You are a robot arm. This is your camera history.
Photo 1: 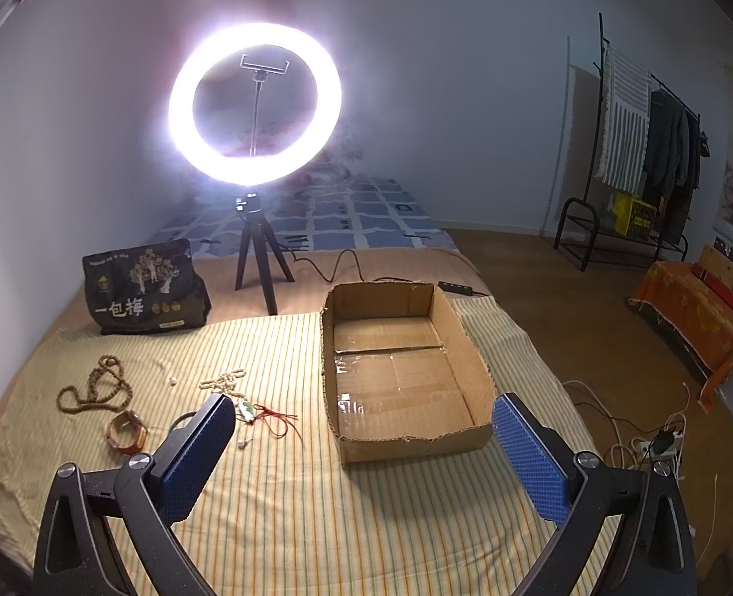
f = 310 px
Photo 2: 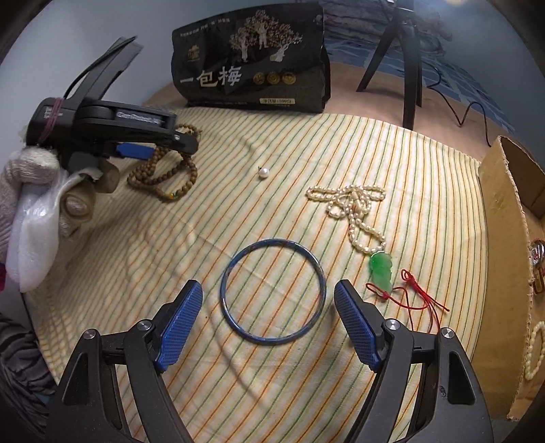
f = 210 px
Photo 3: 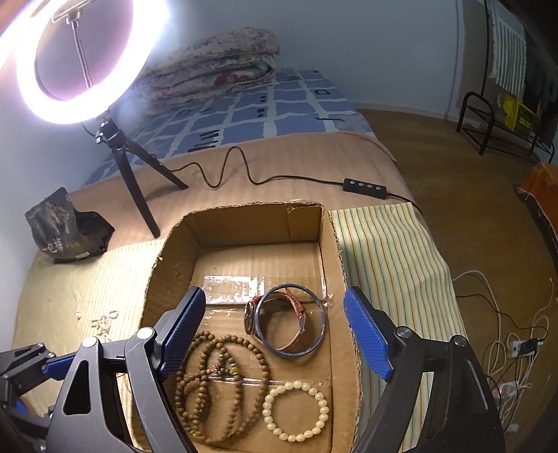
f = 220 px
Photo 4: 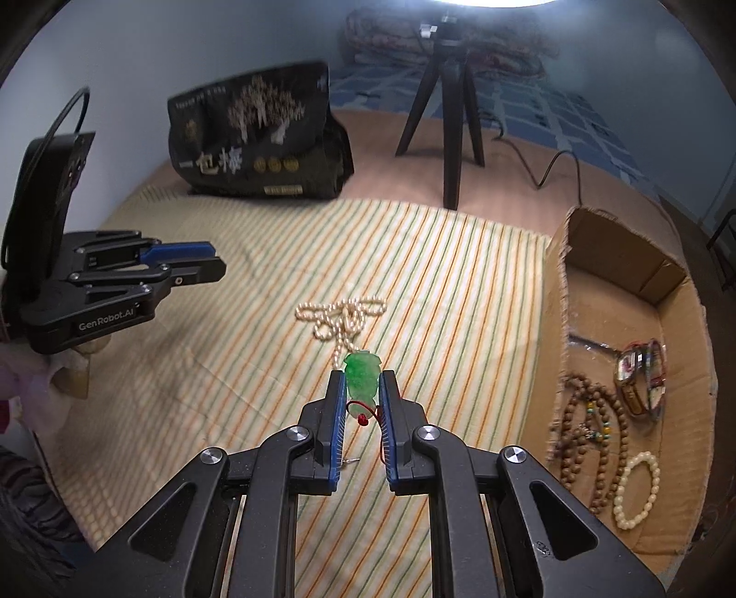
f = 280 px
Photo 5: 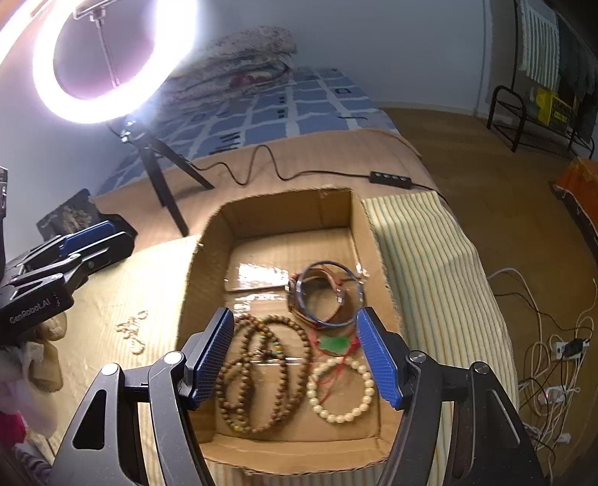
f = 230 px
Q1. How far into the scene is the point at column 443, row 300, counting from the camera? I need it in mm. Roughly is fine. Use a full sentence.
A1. The point at column 443, row 300 lies at roughly 213 millimetres from the camera.

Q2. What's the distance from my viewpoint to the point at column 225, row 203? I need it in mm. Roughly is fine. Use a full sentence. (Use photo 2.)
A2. The point at column 225, row 203 is at a depth of 175 millimetres.

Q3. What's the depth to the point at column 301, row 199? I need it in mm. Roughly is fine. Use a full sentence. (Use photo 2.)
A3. From where the picture was taken, the point at column 301, row 199 is about 165 millimetres away.

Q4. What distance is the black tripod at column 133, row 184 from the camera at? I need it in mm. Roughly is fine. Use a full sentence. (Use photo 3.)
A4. Along the camera's viewing axis, the black tripod at column 133, row 184 is 273 millimetres out.

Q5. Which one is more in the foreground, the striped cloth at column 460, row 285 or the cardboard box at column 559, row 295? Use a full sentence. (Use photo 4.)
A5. Of the striped cloth at column 460, row 285 and the cardboard box at column 559, row 295, the lower depth value goes to the cardboard box.

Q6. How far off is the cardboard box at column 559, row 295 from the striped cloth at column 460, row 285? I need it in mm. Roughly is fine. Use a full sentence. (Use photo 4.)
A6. distance from the striped cloth at column 460, row 285 to the cardboard box at column 559, row 295 is roughly 86 millimetres

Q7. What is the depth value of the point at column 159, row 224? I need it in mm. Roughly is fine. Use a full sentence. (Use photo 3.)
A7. Relative to the camera, the point at column 159, row 224 sits at a depth of 330 millimetres.

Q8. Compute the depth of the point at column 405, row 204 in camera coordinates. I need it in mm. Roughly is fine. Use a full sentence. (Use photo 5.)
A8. The camera is separated from the point at column 405, row 204 by 303 millimetres.

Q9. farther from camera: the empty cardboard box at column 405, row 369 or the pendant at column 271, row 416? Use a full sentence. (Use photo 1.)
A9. Of the empty cardboard box at column 405, row 369 and the pendant at column 271, row 416, the one with the larger depth is the empty cardboard box.

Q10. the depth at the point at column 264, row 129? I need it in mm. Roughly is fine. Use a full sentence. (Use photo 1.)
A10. The camera sees the point at column 264, row 129 at a depth of 393 millimetres.

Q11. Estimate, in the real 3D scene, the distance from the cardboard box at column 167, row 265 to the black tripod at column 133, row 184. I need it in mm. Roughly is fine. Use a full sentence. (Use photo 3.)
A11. The distance separating the cardboard box at column 167, row 265 and the black tripod at column 133, row 184 is roughly 164 millimetres.

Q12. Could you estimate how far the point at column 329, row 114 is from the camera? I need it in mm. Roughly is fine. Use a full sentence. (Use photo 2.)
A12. The depth of the point at column 329, row 114 is 226 millimetres.

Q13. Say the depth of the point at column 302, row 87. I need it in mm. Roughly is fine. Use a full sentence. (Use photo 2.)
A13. The range from the camera to the point at column 302, row 87 is 205 millimetres.

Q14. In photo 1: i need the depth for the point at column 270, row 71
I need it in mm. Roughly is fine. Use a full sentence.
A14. From where the picture was taken, the point at column 270, row 71 is about 336 millimetres away.

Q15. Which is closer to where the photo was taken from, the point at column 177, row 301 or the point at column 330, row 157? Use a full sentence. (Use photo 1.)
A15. Between the point at column 330, row 157 and the point at column 177, row 301, the nearer to the camera turns out to be the point at column 177, row 301.

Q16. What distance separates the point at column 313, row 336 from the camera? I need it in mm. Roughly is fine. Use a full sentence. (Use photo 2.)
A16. The depth of the point at column 313, row 336 is 113 millimetres.

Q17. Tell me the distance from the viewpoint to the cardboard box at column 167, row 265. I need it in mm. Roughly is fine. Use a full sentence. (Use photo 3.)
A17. From where the picture was taken, the cardboard box at column 167, row 265 is about 206 millimetres away.

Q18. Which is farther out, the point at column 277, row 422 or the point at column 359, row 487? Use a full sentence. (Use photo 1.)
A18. Given the point at column 277, row 422 and the point at column 359, row 487, the farther one from the lens is the point at column 277, row 422.

